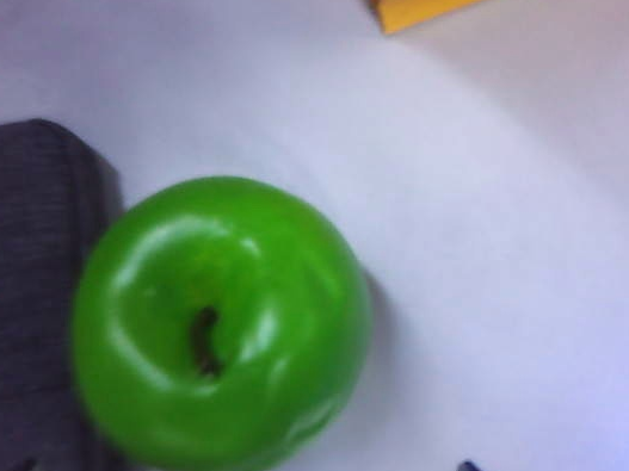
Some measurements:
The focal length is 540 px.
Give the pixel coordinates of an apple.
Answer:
(222, 321)
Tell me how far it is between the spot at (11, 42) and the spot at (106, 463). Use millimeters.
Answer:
Around 173 millimeters.
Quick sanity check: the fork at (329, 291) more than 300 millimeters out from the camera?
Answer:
There isn't a fork in this view.
